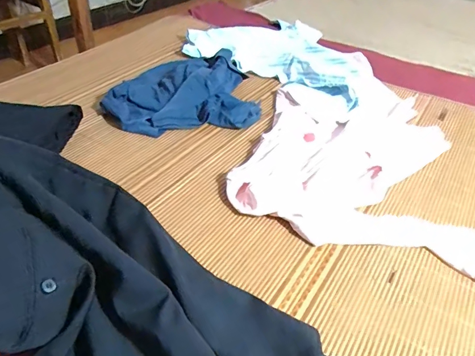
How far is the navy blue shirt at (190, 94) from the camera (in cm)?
91.3
